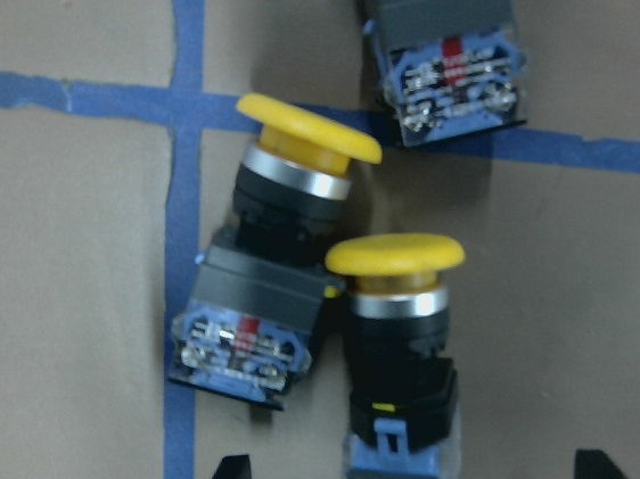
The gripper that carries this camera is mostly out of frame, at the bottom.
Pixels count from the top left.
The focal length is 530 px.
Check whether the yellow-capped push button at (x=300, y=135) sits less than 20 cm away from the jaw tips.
Yep
